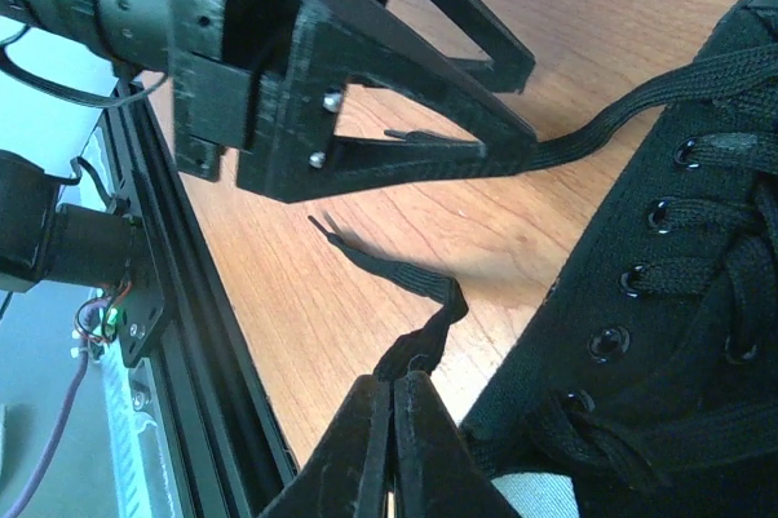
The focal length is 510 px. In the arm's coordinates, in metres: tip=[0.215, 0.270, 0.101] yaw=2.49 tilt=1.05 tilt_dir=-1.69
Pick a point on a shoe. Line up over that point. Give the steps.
Shoe: at (645, 394)
Spot straight below the gripper: (485, 406)
Error right in the image ≈ 0.034 m
Error up in the image ≈ 0.001 m
Image right, in the arm's axes = (cos(yaw), sin(yaw)) = (cos(2.49), sin(2.49)) = (-0.795, 0.606)
Image up, in the arm's axes = (-sin(yaw), cos(yaw)) = (-0.606, -0.795)
Move = error right · image right + error up · image up = 0.034 · (-0.795, 0.606) + 0.001 · (-0.606, -0.795) = (-0.028, 0.020) m
New position = tip + move = (0.215, 0.270) + (-0.028, 0.020) = (0.187, 0.290) m
Distance to move = √((-0.028)² + 0.020²) = 0.034 m
Lined up before the move (within 0.02 m)? 0.034 ≥ 0.02, so no
